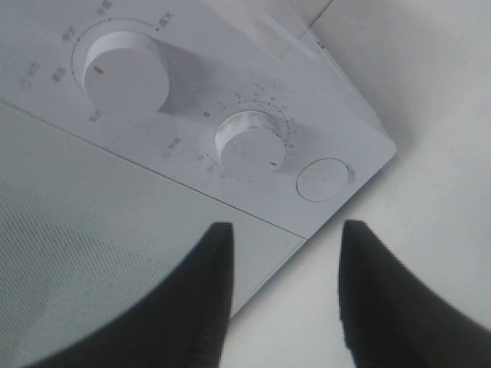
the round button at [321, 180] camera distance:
0.285 m
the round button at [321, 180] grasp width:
0.036 m
